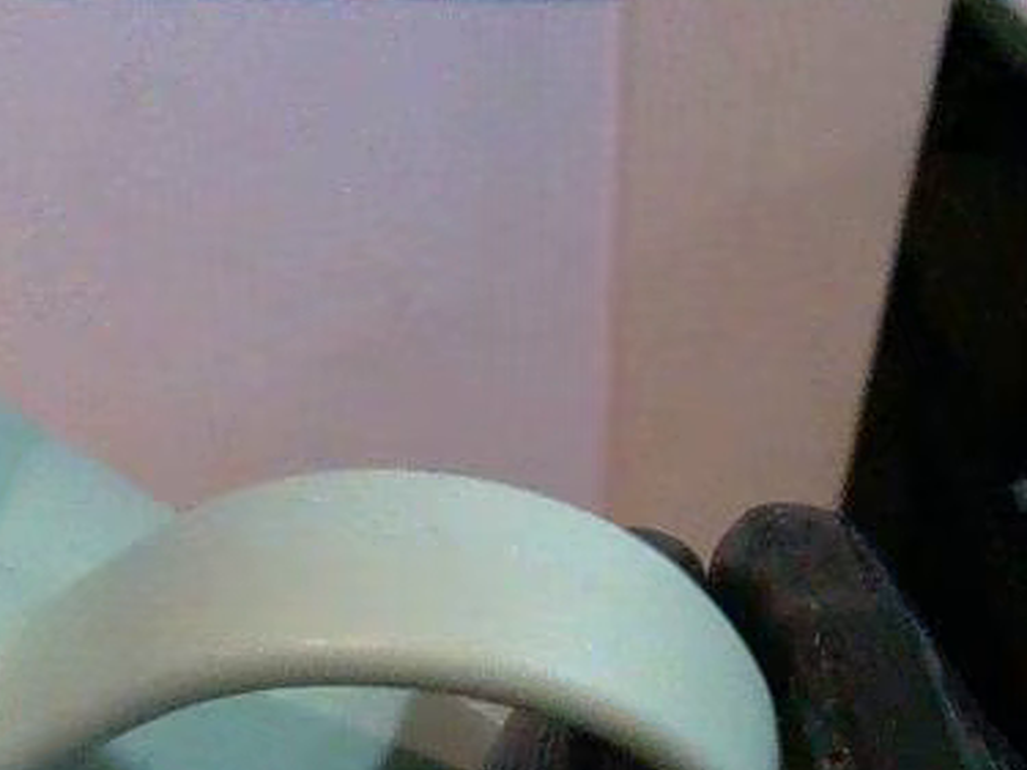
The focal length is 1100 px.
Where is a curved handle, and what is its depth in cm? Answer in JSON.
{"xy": [357, 576], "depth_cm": 6.1}
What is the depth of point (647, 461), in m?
0.450
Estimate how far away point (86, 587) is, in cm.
7.1
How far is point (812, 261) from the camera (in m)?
0.394
